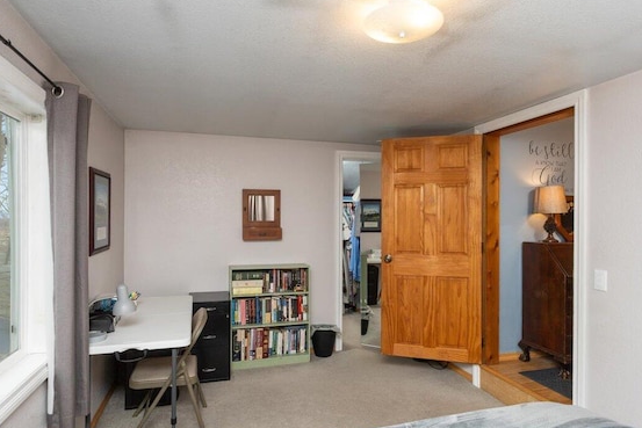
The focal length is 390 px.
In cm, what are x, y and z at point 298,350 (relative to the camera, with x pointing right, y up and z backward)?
(-22, -137, -385)

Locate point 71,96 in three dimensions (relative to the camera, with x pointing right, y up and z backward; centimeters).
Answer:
(-117, 55, -181)

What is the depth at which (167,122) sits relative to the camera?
337 cm

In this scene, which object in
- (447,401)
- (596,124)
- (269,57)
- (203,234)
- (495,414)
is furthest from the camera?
(203,234)

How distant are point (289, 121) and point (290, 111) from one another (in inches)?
11.3

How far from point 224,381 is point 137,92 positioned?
245 cm

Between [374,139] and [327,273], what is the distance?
151cm

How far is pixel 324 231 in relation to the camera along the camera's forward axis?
419 centimetres

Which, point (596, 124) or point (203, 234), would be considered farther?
point (203, 234)

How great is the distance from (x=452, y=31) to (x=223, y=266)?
9.79 ft

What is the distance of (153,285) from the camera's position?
3.69 meters

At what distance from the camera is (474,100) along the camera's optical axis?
9.02 ft

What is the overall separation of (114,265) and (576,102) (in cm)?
365

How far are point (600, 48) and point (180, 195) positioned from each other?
3368 millimetres

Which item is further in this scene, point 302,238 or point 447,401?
point 302,238

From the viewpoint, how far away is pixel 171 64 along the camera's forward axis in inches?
82.2

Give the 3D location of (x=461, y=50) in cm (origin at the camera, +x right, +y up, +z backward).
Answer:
(69, 80, -191)

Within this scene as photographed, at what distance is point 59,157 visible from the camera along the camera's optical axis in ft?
5.74

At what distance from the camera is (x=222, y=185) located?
3893 millimetres

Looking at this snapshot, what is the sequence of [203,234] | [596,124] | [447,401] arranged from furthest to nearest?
[203,234] > [447,401] > [596,124]

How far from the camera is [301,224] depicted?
413cm

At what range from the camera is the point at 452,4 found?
4.86ft
